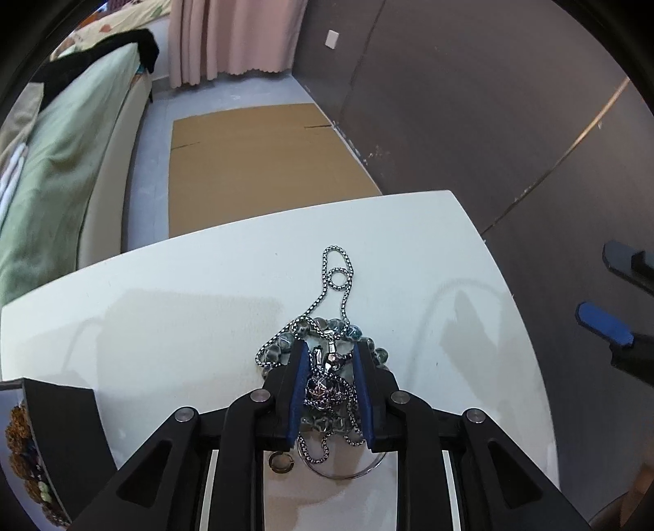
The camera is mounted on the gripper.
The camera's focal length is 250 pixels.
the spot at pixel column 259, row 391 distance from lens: 0.078 meters.
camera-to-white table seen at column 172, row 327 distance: 0.114 meters.
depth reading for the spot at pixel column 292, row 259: 0.146 meters.
